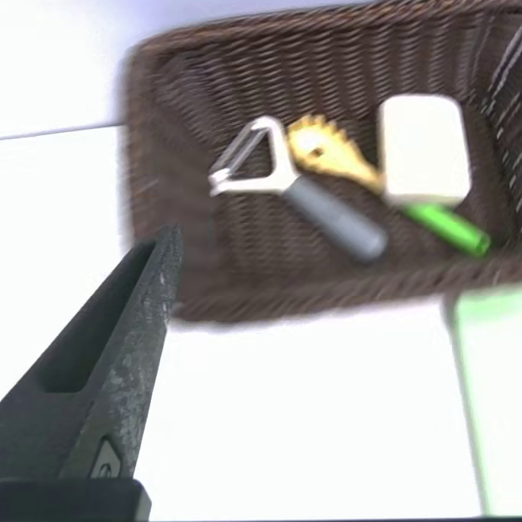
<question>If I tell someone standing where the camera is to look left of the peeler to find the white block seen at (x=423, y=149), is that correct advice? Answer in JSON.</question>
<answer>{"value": "no"}</answer>
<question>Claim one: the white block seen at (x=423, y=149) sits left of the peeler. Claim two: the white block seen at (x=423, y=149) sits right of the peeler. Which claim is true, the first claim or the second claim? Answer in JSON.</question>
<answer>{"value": "the second claim"}</answer>
